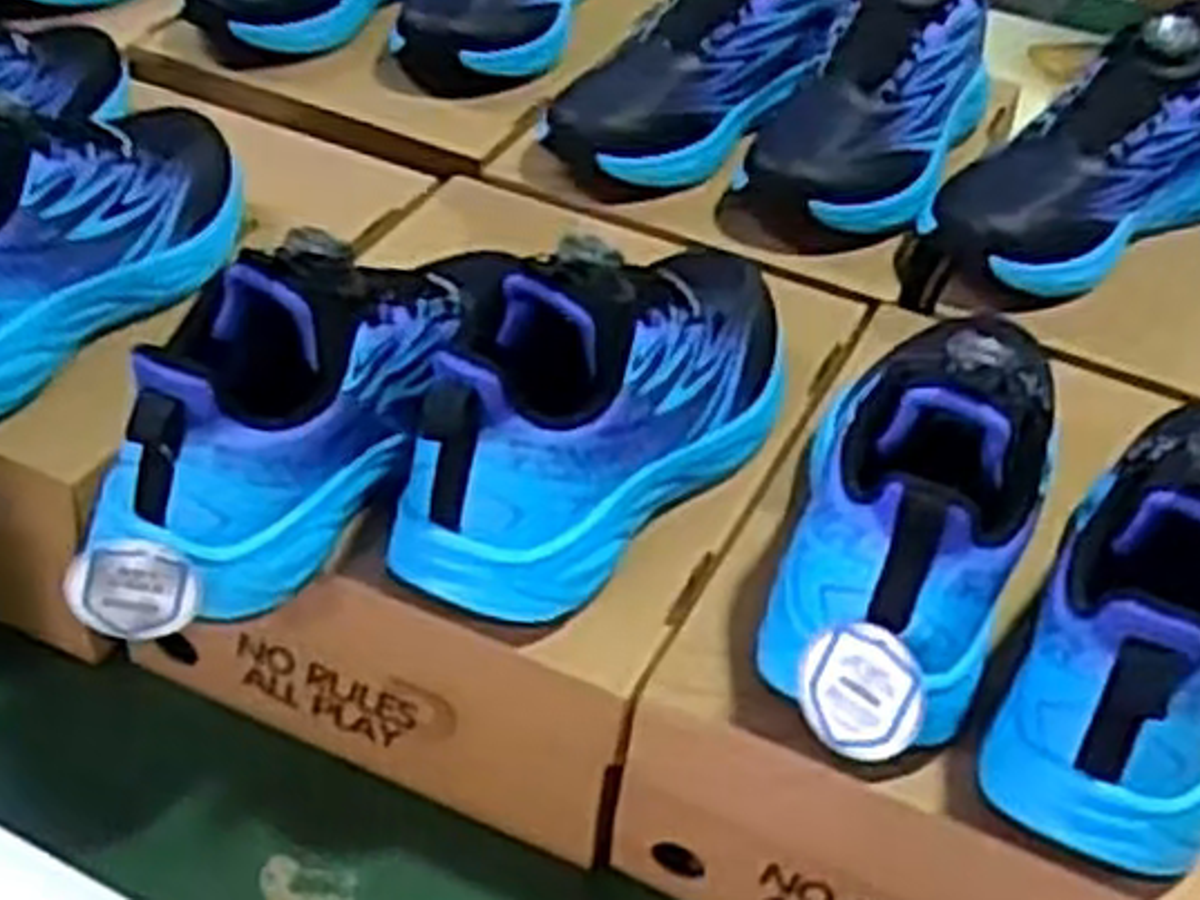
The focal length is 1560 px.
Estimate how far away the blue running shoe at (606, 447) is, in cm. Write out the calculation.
Edges: (416, 427), (776, 427)
Actual span across the view ≈ 15.3 cm
Span in the image = 776 - 416 = 360 px
Depth = focal length · actual span / span in the image = 1560 · 15.3 / 360 = 66.3 cm
